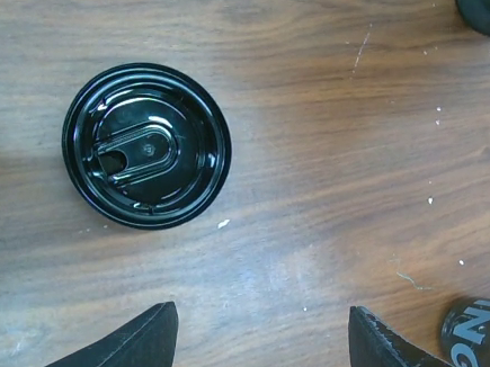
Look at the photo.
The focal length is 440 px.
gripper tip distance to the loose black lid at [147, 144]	5.9 inches
